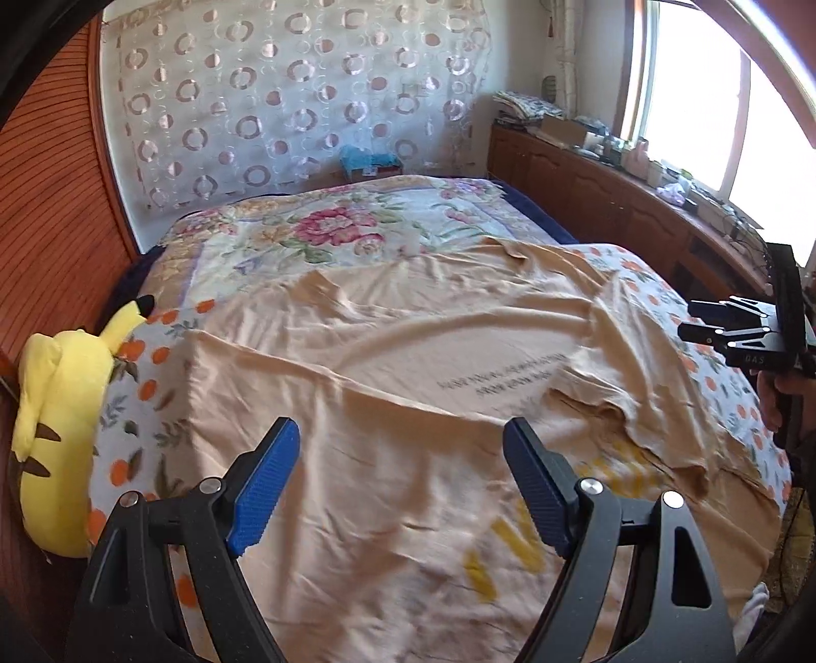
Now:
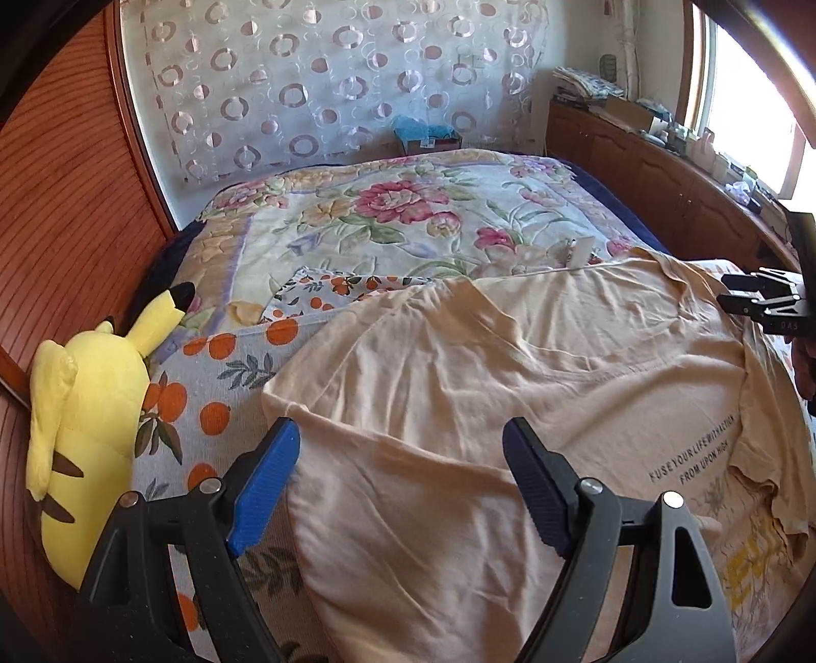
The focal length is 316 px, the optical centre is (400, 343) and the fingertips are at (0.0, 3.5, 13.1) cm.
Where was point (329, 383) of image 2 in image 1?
[226, 328]
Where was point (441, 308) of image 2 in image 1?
[298, 285]
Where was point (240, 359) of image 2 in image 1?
[179, 323]
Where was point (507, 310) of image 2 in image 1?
[341, 283]
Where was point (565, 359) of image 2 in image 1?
[377, 310]
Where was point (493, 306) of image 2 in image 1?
[329, 281]
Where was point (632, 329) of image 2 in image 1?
[451, 293]
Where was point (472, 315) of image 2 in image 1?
[314, 288]
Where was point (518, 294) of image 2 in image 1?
[356, 275]
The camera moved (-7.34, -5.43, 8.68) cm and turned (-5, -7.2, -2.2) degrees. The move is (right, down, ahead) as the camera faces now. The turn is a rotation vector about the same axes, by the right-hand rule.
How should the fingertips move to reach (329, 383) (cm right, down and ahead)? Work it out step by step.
Match in image 1: (226, 328)
Lens distortion: noticeable, but triangulation still works here
Corrected for the turn = (226, 328) rotated by (5, 7.2, 2.2) degrees = (275, 296)
Shift in y = 296 − 383 = -87 px
Pixels from centre = 296 − 343 = -47 px
Depth = (focal length × move down − pixels from centre × move ahead) / shift = (316 × (-5.43) − (-47) × 8.68) / (-87) = (-1715.88 − (-407.96)) / (-87) = -1307.92 / (-87) = 15.0 cm
Right of the camera = (x − centre x) × depth / focal length = (329 − 400) × 15.0 / 316 = -3.4 cm
Down from the camera = (y − centre y) × depth / focal length = (383 − 343) × 15.0 / 316 = 1.9 cm
From the fingertips = (right, down, depth) − fingertips = (-3.4, 1.9, 15.0) − (0.0, 3.5, 13.1) = (-3.4, -1.6, 1.9) cm
Between the fingers? no
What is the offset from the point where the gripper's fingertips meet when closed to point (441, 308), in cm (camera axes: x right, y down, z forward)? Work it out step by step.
Match in image 1: (298, 285)
Lens distortion: too large to triangulate
Depth ≈ 16.8 cm
Right of the camera = (x − centre x) × depth / focal length = (441 − 400) × 16.8 / 316 = 2.2 cm
Down from the camera = (y − centre y) × depth / focal length = (308 − 343) × 16.8 / 316 = -1.9 cm
From the fingertips = (right, down, depth) − fingertips = (2.2, -1.9, 16.8) − (0.0, 3.5, 13.1) = (2.2, -5.4, 3.7) cm
Between the fingers? no
